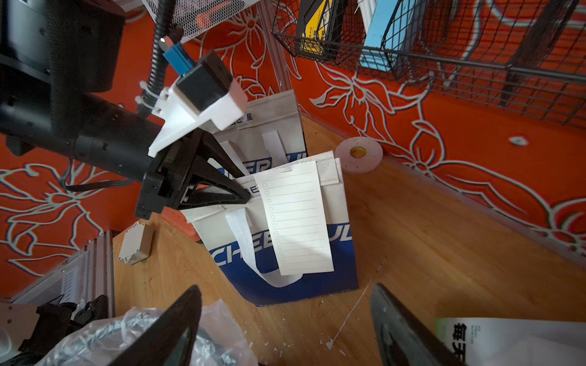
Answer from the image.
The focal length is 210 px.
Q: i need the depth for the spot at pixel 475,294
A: Approx. 32.2 cm.
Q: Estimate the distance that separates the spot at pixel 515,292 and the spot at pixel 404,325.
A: Approx. 40.8 cm.
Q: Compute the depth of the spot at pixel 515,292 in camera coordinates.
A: Approx. 31.2 cm.
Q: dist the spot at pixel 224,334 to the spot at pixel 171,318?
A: Approx. 8.0 cm.
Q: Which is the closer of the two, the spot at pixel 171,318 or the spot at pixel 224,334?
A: The spot at pixel 171,318.
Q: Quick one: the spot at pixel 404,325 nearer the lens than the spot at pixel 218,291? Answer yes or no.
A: Yes.
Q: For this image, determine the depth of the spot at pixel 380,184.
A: Approx. 48.7 cm.
